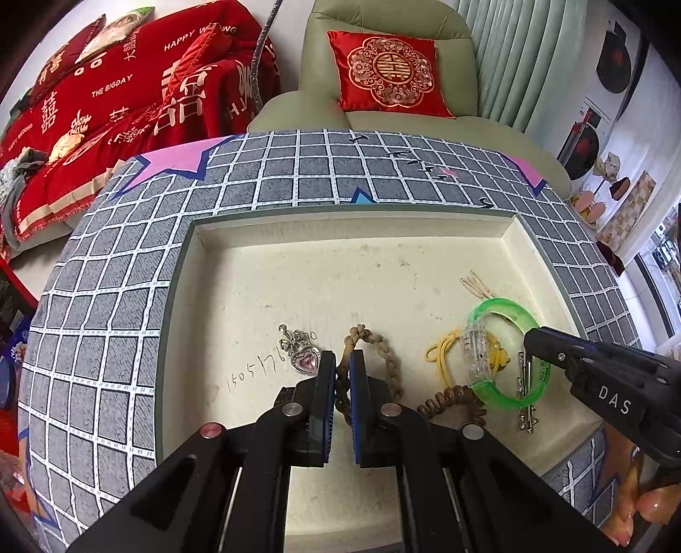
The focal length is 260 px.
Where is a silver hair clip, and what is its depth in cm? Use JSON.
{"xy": [303, 356], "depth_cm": 15.1}
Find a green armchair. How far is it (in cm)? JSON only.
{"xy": [310, 108], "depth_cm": 53.9}
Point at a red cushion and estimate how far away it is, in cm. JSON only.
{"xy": [386, 72], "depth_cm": 64.1}
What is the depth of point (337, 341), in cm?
16.1
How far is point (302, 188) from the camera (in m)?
0.250
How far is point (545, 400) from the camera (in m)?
0.144
